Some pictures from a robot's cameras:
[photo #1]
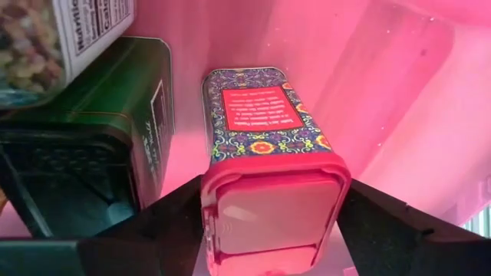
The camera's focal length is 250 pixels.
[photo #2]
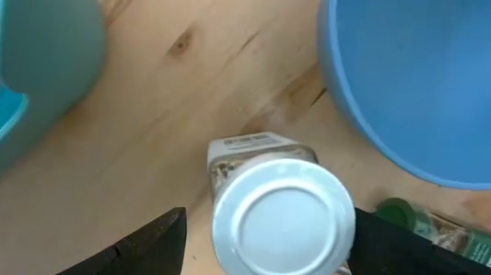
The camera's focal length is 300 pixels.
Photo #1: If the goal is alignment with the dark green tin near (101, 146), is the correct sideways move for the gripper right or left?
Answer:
left
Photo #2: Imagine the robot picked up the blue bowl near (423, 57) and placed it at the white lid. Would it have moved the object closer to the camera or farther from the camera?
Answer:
closer
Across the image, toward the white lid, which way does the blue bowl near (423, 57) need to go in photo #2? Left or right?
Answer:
left
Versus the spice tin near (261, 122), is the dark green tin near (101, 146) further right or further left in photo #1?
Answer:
left
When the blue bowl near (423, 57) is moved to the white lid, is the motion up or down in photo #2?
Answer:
down
